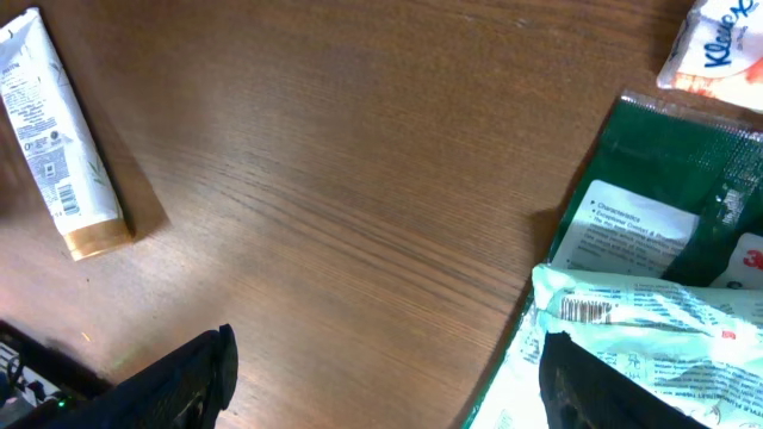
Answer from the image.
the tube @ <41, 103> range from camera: 32 centimeters
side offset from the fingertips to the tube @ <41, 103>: 29 centimeters left
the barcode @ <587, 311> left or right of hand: right
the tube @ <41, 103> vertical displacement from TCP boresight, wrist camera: 2 centimeters up
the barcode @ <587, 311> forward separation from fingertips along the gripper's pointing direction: 8 centimeters
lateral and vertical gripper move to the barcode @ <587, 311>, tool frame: 10 centimeters right and 5 centimeters down
